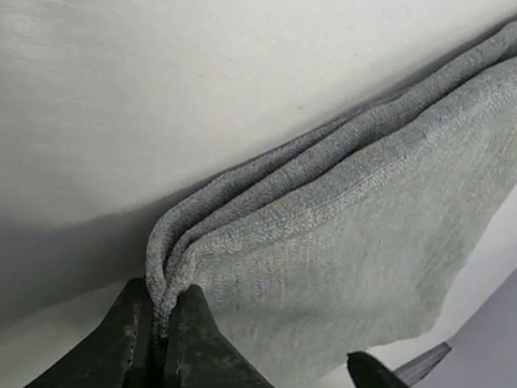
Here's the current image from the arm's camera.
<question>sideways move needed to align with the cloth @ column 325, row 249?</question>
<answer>right 2.1 in</answer>
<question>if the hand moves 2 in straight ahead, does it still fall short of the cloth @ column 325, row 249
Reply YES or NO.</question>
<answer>NO</answer>
